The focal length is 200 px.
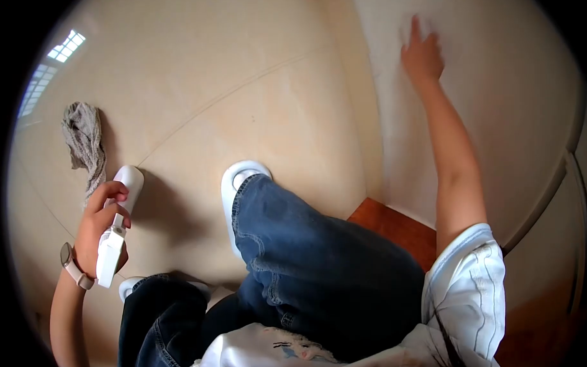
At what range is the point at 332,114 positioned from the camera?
0.517m

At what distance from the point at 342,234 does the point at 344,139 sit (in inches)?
17.90

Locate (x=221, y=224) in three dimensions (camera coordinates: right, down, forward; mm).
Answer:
(-166, 92, 422)

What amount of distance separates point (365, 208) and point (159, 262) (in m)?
0.782

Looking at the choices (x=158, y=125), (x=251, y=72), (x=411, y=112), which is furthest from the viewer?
(x=411, y=112)

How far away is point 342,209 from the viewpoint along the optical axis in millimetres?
766

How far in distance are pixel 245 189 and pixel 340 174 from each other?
379 mm

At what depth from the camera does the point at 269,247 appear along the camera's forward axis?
29.1 centimetres

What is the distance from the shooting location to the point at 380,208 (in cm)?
77.9

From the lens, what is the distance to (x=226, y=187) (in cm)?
39.2

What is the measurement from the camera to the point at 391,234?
2.229 feet

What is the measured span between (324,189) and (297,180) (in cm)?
13.1

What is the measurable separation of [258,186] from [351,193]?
509 mm

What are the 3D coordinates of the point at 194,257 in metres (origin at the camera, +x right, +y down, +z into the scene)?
(-0.244, 0.173, 0.407)

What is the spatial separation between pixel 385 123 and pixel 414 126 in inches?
3.51

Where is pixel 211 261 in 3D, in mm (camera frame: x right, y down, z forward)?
(-209, 191, 431)

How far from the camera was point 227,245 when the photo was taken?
443mm

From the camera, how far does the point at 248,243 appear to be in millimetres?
369

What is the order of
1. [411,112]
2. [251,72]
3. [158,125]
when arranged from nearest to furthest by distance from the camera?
1. [158,125]
2. [251,72]
3. [411,112]

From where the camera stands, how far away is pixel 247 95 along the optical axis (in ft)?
1.201

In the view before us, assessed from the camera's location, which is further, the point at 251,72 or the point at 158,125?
the point at 251,72
